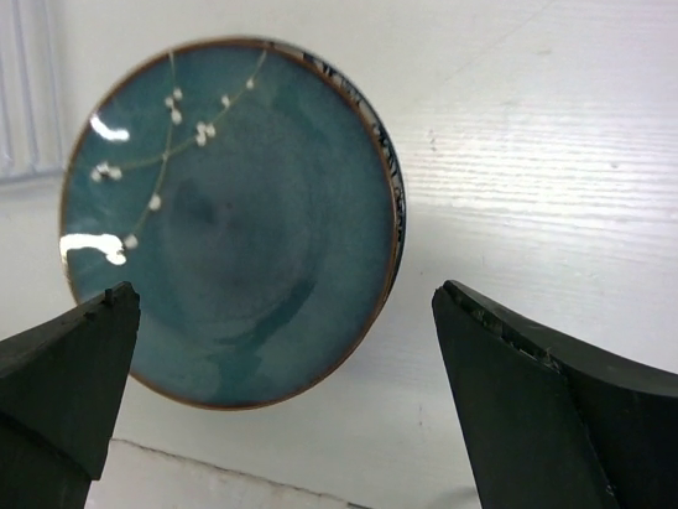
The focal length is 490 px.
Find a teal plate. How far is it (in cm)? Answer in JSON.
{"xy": [233, 180], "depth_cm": 29.5}
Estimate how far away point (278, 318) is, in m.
0.282
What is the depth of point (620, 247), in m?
0.270
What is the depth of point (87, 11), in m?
0.359
